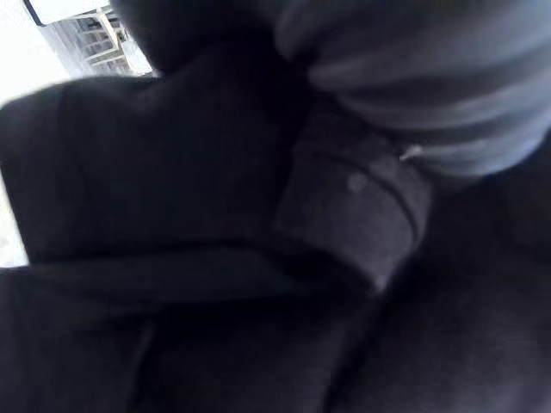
estimated depth of the cuff at column 354, row 201: 7.2 cm.
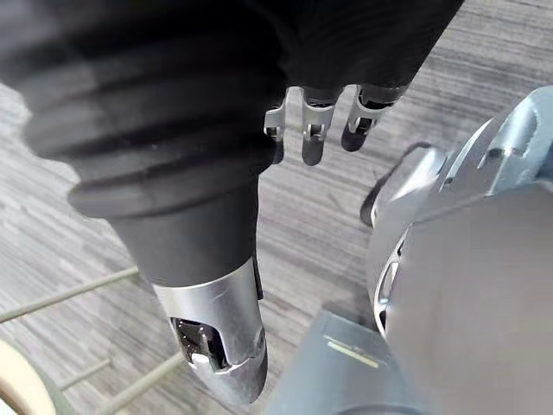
estimated depth of the floor at column 328, row 226: 59.7 cm.
